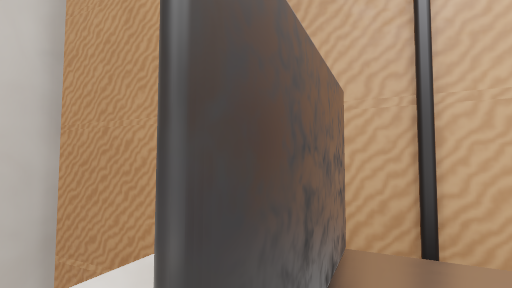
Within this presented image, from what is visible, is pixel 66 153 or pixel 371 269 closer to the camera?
pixel 371 269

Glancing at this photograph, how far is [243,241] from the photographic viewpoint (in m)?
0.147

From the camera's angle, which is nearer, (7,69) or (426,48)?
(426,48)

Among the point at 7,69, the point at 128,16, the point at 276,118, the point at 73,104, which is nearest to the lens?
the point at 276,118

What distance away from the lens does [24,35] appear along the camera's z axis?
1.208 meters

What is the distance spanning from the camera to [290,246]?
218 mm

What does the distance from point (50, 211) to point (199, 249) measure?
1527 millimetres

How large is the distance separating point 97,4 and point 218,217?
47.12 inches

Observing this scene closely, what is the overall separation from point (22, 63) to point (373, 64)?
1.422 metres

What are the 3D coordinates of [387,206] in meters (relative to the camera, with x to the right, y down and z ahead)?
(0.274, 0.130, 0.572)

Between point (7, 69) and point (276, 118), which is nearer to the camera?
point (276, 118)

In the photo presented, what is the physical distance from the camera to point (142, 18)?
0.914m

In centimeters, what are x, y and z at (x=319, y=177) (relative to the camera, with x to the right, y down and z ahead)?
(7.3, 3.9, 31.7)

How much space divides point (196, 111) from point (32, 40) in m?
1.558

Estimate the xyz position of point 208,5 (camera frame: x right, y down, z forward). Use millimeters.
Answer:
(-21, -62, 123)

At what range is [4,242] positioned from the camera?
112.9 centimetres

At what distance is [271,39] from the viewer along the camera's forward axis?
19.1 centimetres

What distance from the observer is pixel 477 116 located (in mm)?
515

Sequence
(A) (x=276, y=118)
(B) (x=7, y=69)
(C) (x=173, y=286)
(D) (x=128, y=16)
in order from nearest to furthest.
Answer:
(C) (x=173, y=286), (A) (x=276, y=118), (D) (x=128, y=16), (B) (x=7, y=69)

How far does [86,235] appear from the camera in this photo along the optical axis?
0.978 m

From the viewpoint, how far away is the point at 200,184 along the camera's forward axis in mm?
115

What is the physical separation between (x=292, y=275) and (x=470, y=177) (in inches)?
18.76
